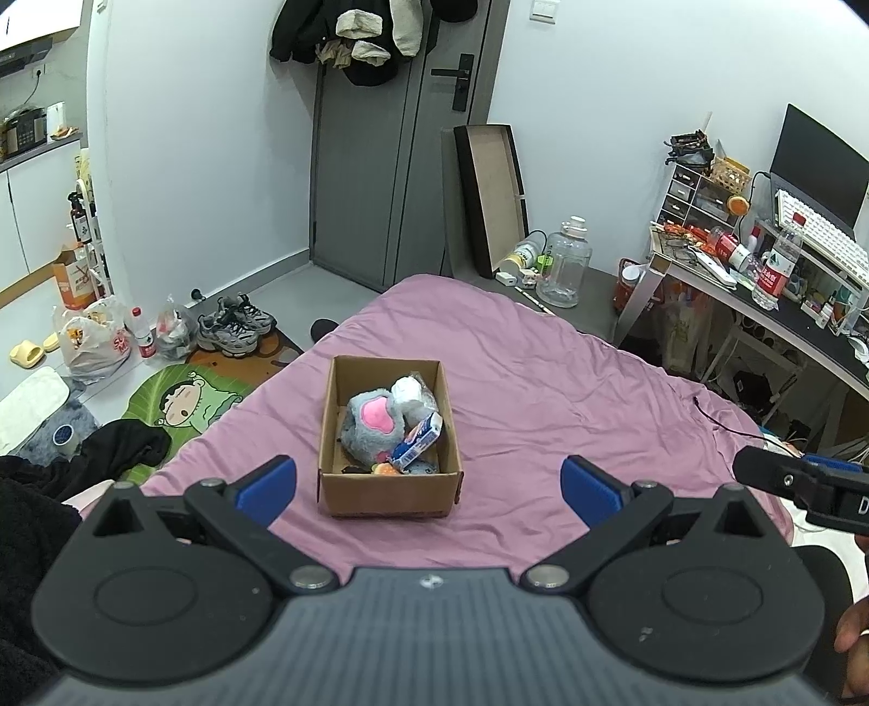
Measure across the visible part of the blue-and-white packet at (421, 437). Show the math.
True size ~ 8.7 cm
Opposite edges: (392, 467), (441, 417)
Size in pixels = sqrt((441 - 392)**2 + (467 - 417)**2) = 70 px
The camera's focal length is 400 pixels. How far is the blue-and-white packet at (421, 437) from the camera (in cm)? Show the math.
Depth = focal length * true size / size in pixels = 400 * 8.7 / 70 = 49.7 cm
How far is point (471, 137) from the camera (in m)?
0.929
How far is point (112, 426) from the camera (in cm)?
89.6
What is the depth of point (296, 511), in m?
0.460
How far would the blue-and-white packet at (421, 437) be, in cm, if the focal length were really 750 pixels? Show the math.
Depth = focal length * true size / size in pixels = 750 * 8.7 / 70 = 93.2 cm
